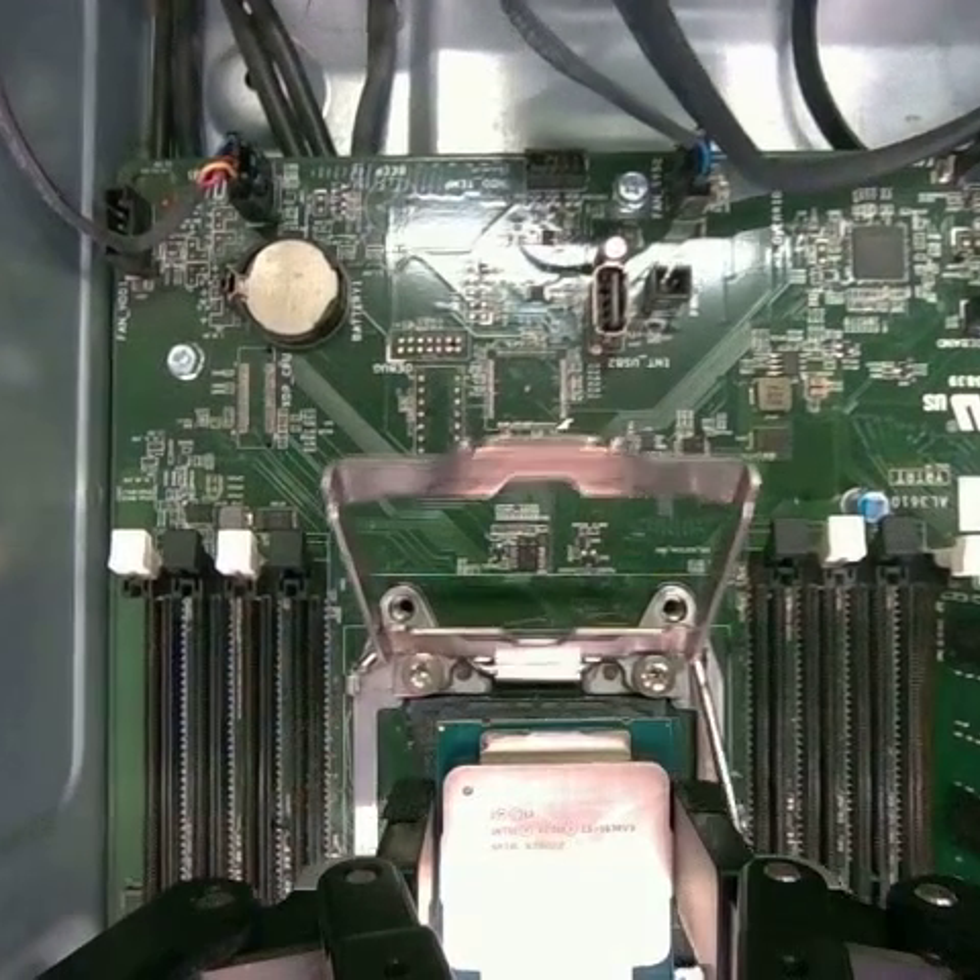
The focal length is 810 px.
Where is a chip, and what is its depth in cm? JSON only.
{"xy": [878, 256], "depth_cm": 16.8}
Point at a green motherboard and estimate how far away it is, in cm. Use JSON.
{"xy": [929, 352], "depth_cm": 16.8}
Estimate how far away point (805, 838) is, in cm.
16.3
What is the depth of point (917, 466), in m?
0.167
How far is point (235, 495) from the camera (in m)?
0.170
